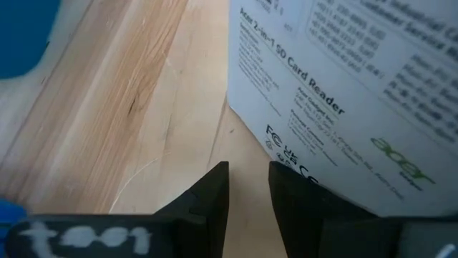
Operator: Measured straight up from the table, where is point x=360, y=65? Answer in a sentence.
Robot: It's 7.6 cm up.
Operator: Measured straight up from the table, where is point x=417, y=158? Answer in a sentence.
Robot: It's 7.0 cm up.
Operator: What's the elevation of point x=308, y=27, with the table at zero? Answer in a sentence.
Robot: Its height is 7.5 cm.
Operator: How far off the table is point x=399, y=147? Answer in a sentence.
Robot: Its height is 6.8 cm.
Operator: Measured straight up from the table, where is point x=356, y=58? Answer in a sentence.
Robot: It's 7.7 cm up.
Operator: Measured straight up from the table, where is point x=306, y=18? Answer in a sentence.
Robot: Its height is 7.6 cm.
